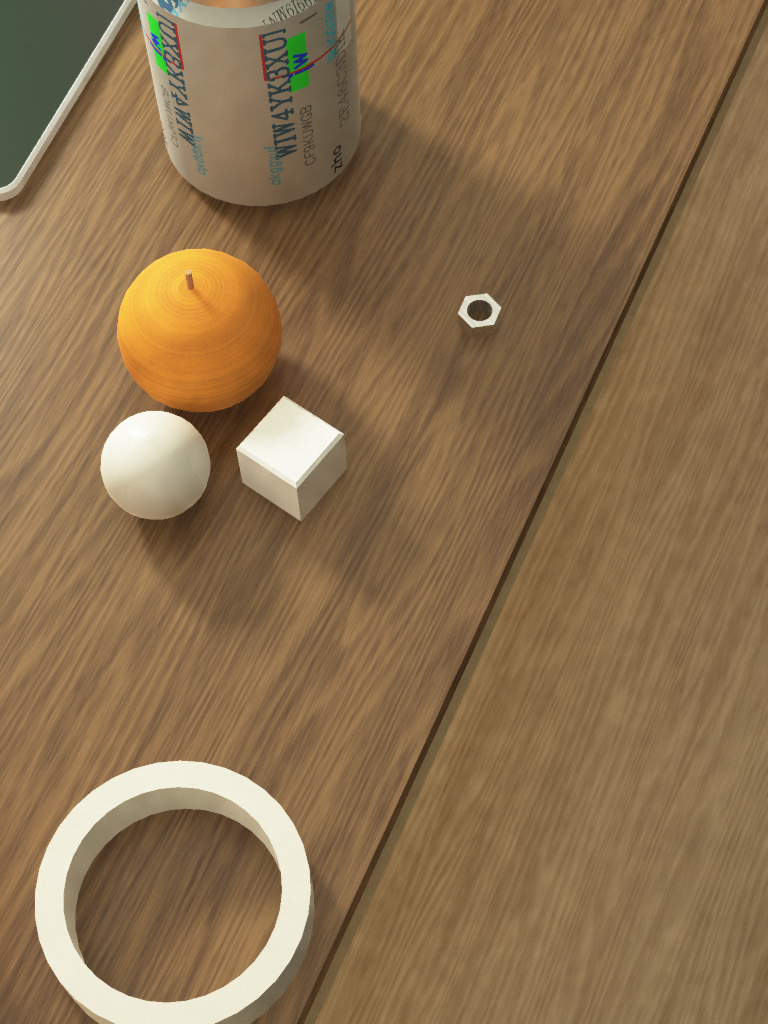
The estimated depth of the nut @ x=481, y=306 from the camera is 75.6 cm.
The estimated depth of the spot at x=114, y=904 from the camera is 64.2 cm.
In this image, the depth of the spot at x=157, y=465 is roughly 68.1 cm.
The distance between the lens and the cube @ x=292, y=458 is 69.2 cm.
From where the picture was taken, the ball @ x=155, y=465 is about 68.1 cm away.
The camera sees the spot at x=377, y=899 at a depth of 129.6 cm.
